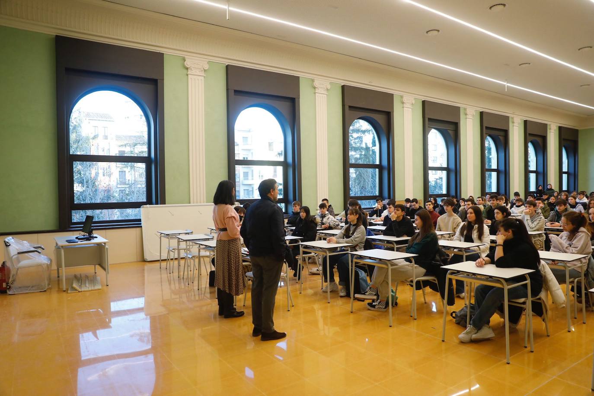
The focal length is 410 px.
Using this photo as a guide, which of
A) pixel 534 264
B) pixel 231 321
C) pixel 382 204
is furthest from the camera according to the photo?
pixel 382 204

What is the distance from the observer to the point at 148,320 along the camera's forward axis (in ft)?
14.6

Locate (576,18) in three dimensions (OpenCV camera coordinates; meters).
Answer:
(5.36, -3.44, 7.84)

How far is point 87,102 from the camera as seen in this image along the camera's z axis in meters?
7.88

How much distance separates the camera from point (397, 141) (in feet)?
39.0

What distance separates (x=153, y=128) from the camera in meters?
8.34

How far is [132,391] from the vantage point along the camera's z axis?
2.84 meters

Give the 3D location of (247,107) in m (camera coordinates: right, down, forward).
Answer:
(-1.14, -2.07, 9.38)

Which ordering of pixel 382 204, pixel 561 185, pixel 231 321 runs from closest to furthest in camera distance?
pixel 231 321, pixel 382 204, pixel 561 185

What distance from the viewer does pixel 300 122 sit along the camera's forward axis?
10023 mm

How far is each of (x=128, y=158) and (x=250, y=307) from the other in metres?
4.81

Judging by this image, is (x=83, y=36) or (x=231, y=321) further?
(x=83, y=36)

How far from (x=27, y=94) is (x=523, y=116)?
1623 centimetres

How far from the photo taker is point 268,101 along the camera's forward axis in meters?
9.64

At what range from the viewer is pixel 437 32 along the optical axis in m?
8.58

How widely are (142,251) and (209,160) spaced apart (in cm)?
232

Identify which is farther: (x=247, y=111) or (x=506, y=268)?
(x=247, y=111)

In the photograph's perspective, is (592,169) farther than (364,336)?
Yes

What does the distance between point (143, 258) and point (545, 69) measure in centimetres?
1141

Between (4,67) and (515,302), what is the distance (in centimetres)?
814

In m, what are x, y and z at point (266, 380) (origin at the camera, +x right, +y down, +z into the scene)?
(-0.23, 1.33, 2.99)

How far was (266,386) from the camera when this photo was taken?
9.49 feet

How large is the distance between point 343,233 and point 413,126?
7.72m
